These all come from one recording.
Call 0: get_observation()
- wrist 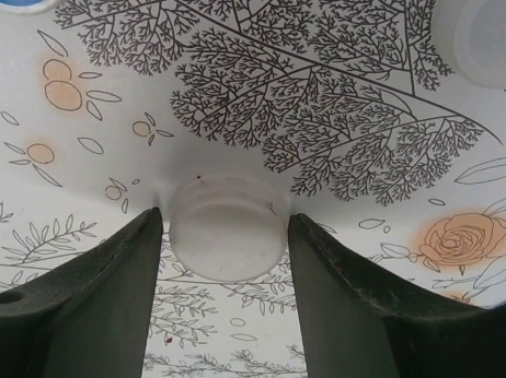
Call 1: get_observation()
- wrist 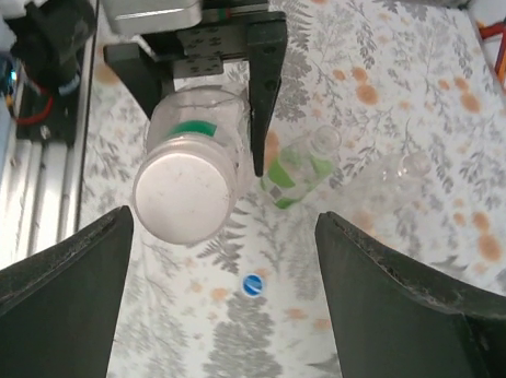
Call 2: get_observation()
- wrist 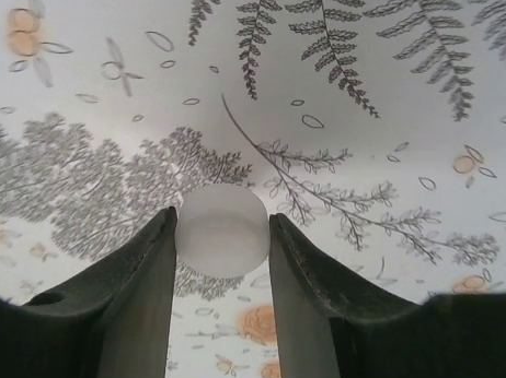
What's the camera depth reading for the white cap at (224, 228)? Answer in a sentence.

The white cap at (224, 228) has a depth from the camera of 134 mm.

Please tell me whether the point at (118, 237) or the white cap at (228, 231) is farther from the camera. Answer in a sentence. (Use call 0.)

Of the point at (118, 237) and the white cap at (228, 231), the one with the larger depth is the white cap at (228, 231).

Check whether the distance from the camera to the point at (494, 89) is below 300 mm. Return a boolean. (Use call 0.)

true

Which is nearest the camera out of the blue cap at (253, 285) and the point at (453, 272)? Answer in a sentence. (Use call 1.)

Looking at the blue cap at (253, 285) and the point at (453, 272), what sits nearer the lens is the blue cap at (253, 285).

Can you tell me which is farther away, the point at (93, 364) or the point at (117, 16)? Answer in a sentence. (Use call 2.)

Of the two, the point at (93, 364) and the point at (117, 16), the farther is the point at (117, 16).

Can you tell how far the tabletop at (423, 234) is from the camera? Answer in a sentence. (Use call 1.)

From the lens, the tabletop at (423, 234) is about 631 mm away.

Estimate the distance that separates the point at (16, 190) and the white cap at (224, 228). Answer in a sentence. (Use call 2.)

Measured in 3D, the distance from the point at (16, 190) to the white cap at (224, 228) is 101 mm.

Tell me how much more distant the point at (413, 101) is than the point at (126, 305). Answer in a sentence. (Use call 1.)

The depth of the point at (413, 101) exceeds that of the point at (126, 305) by 248 mm.

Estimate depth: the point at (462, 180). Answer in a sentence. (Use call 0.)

From the lens, the point at (462, 180) is about 141 mm away.

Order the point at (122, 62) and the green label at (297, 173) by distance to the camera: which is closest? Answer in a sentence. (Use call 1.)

Measured from the camera, the closer of the point at (122, 62) and the green label at (297, 173) is the point at (122, 62).

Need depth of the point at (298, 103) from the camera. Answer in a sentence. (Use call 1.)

From where the picture was taken, the point at (298, 103) is about 661 mm away.

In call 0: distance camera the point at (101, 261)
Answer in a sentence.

From where the picture was taken, the point at (101, 261) is about 95 mm away.

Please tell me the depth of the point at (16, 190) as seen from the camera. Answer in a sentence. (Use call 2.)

The depth of the point at (16, 190) is 176 mm.

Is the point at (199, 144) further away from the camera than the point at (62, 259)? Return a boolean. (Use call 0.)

false

